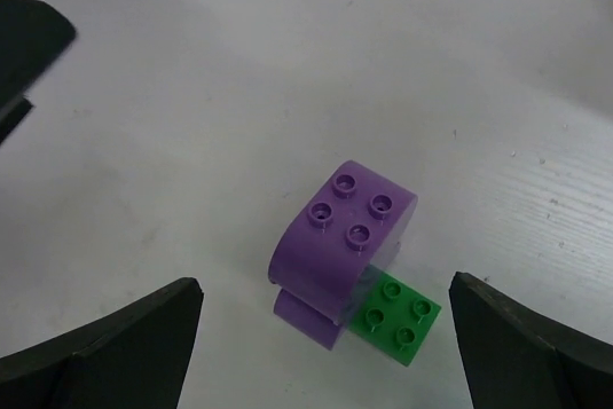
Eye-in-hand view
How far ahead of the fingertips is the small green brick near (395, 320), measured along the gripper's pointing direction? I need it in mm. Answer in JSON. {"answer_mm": 19}
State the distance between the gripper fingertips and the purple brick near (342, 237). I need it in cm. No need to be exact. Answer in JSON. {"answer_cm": 2}
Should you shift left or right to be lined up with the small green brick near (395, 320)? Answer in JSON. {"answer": "right"}
